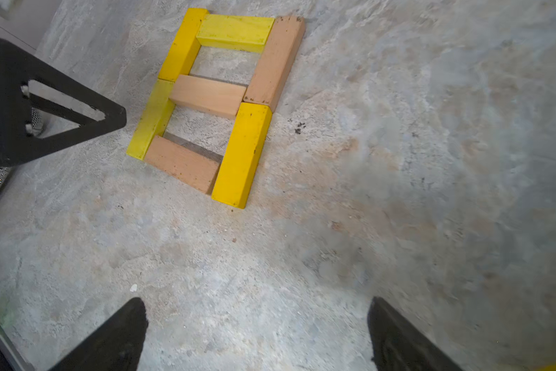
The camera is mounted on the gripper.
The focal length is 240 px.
> Of the two, the yellow bar at (156, 113) and the yellow block at (239, 163), which is closest to the camera?
The yellow block.
> how wide the yellow block at (239, 163) is? No need to be exact.
0.03 meters.
> Next: overall length of the yellow block at (239, 163). No need to be exact.
0.09 meters.
> What is the Euclidean distance between the yellow block at (239, 163) and the yellow bar at (156, 113)? No need to be exact.
0.12 meters.
